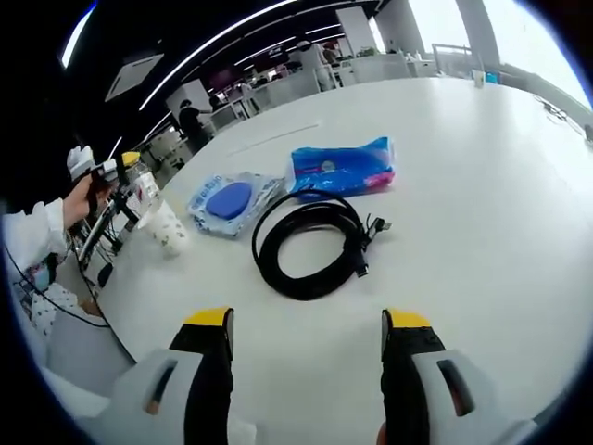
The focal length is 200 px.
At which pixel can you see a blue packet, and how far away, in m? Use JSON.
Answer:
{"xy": [343, 169], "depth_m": 0.241}

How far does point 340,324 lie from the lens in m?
0.13

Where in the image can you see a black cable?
(309, 246)

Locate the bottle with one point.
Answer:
[139,190]

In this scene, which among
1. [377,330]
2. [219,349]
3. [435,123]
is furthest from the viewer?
[435,123]

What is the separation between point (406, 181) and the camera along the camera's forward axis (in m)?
0.20

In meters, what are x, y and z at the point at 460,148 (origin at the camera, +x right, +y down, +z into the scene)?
(0.229, -0.114, 0.205)

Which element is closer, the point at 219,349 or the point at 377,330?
the point at 219,349

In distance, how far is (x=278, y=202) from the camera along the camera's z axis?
211 mm

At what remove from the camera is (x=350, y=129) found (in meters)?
0.36

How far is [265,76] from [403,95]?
9.638 ft

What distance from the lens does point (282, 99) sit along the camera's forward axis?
136.2 centimetres

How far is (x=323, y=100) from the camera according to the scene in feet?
2.19

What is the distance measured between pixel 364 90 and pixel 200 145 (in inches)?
135.08

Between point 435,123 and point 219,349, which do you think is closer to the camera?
point 219,349

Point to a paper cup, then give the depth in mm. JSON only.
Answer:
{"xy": [169, 230], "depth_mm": 246}

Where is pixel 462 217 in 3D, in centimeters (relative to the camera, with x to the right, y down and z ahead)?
(15.0, -0.8, 14.2)

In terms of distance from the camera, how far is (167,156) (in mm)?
3659

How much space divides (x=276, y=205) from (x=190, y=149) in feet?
13.68

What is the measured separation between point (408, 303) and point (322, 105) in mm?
685

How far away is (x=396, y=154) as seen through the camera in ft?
0.81
